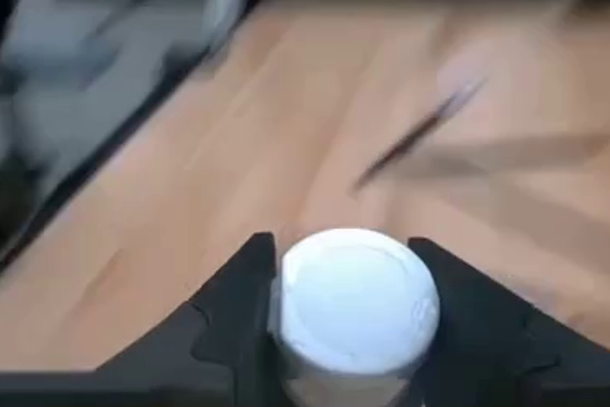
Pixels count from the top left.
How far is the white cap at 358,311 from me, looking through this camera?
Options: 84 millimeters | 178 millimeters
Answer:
84 millimeters
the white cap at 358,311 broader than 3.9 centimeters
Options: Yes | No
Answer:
No
